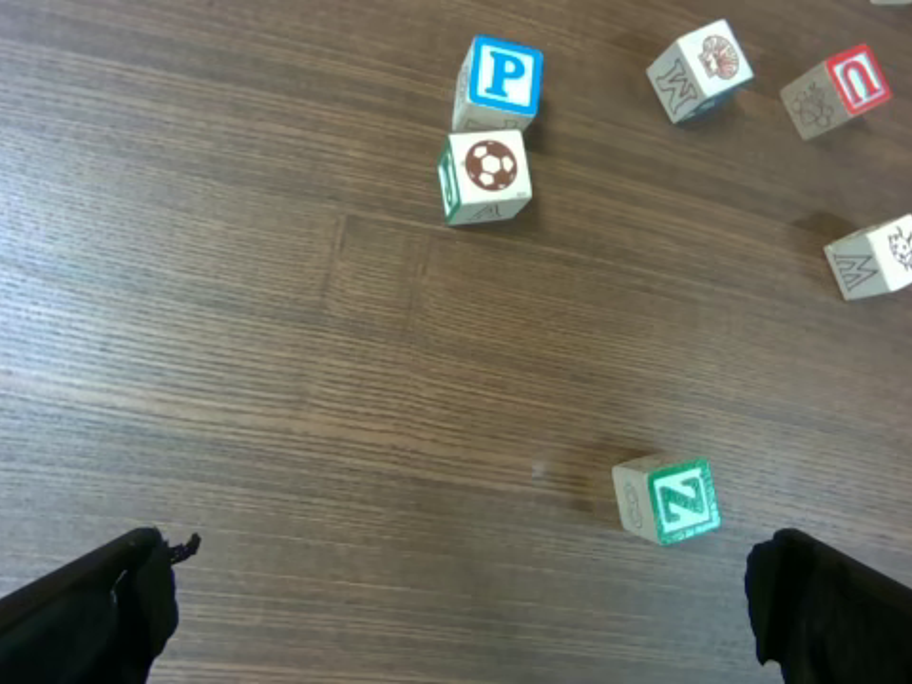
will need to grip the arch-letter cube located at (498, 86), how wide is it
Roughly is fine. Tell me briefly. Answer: Close to 3 cm.
